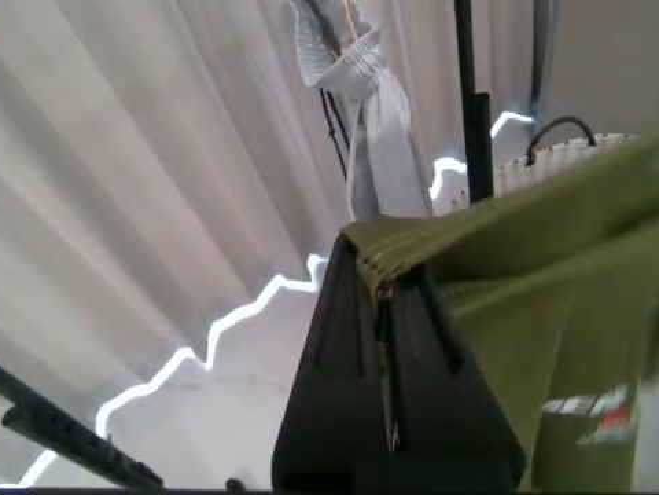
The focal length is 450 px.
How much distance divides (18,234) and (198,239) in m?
0.442

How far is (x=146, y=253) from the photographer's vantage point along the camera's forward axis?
123.2 cm

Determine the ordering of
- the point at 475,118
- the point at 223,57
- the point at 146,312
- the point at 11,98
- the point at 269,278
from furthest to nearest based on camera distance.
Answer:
the point at 269,278 → the point at 146,312 → the point at 223,57 → the point at 11,98 → the point at 475,118

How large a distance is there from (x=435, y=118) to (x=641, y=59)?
634 mm

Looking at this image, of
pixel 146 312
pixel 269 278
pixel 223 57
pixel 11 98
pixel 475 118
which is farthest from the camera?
pixel 269 278

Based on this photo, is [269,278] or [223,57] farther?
[269,278]

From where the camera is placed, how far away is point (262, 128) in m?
1.254

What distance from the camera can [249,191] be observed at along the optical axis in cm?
132.3

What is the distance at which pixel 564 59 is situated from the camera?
1481mm

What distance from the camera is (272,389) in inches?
50.18

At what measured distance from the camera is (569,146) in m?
0.975

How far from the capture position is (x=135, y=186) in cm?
112.6

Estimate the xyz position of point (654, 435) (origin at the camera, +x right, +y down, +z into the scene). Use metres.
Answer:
(0.694, 0.401, 0.941)

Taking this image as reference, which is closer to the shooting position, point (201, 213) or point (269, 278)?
point (201, 213)

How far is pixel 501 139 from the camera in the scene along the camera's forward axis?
1846 mm

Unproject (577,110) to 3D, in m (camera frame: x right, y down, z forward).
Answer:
(0.857, -0.472, 1.536)

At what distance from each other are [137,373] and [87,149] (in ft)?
2.376

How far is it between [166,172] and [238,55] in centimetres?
34.6

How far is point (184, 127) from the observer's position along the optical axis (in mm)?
1128

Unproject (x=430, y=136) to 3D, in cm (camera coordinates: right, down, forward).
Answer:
(37.9, -41.3, 168.1)

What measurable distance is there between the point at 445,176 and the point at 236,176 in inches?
34.95

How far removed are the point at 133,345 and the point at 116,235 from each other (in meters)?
0.377
